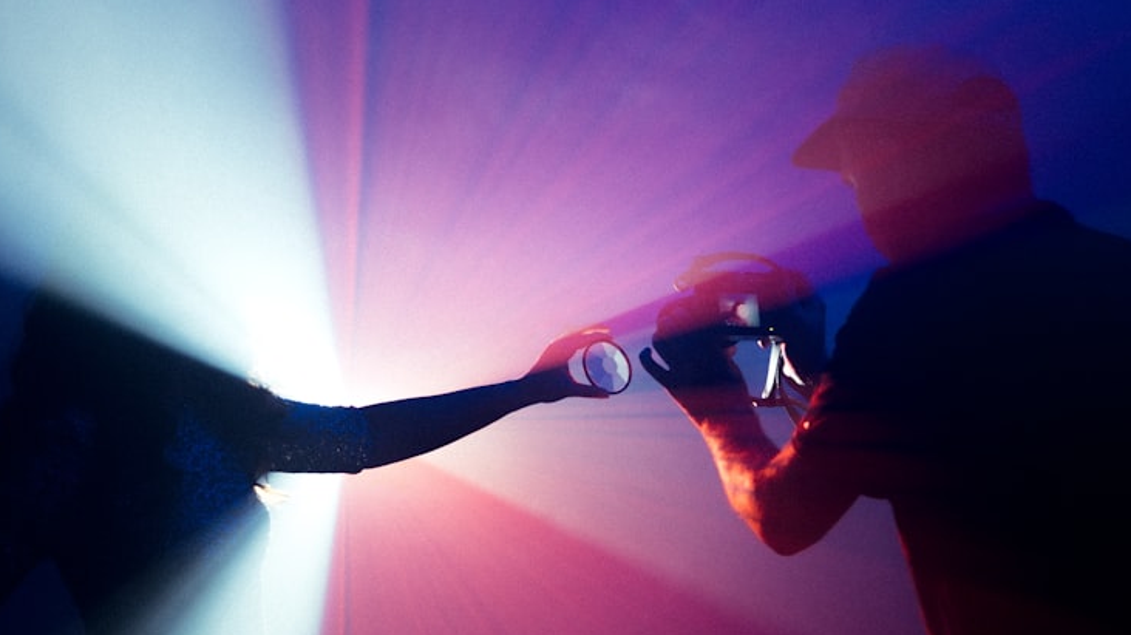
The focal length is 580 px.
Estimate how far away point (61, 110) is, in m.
0.87
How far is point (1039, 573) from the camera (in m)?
0.43
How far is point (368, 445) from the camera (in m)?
0.63
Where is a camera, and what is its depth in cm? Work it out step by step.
Pixel: (759, 315)
Edges: (709, 254), (808, 390)
Span in pixels = sqrt((808 - 709)**2 + (390 - 254)**2) = 168 px
Real span ~ 20.0 cm
Distance from the camera = focal length * real span / span in pixels = 580 * 20.0 / 168 = 69.0 cm
